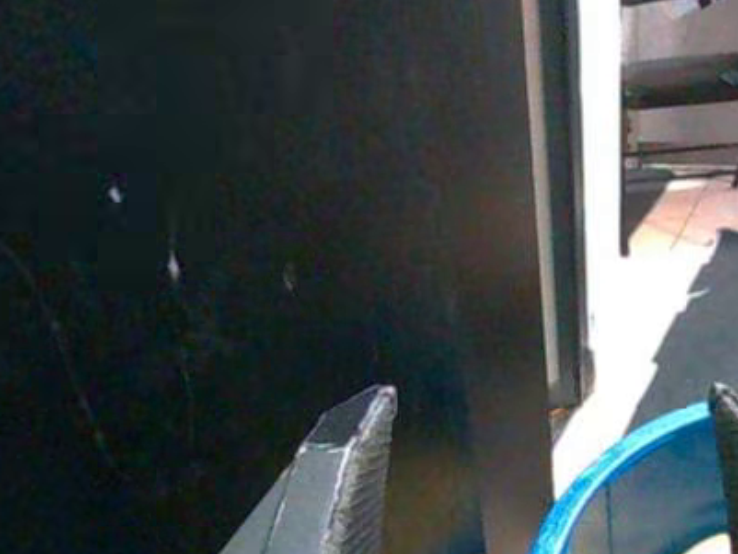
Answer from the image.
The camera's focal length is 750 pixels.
<question>What depth does the camera see point <565, 415> at? Tell me briefly.</question>
<answer>Somewhere near 122.3 centimeters.</answer>
<question>What depth does the camera see point <578, 415> at? Tell me briefly.</question>
<answer>Somewhere near 121.6 centimeters.</answer>
<question>What depth does the camera see point <650, 343> at? Tell me briefly.</question>
<answer>Somewhere near 137.3 centimeters.</answer>
<question>What depth does the camera see point <589, 208> at? Tell me briefly.</question>
<answer>Somewhere near 117.1 centimeters.</answer>
<question>What depth does the camera see point <586, 194> at? Tell me briefly.</question>
<answer>Somewhere near 115.6 centimeters.</answer>
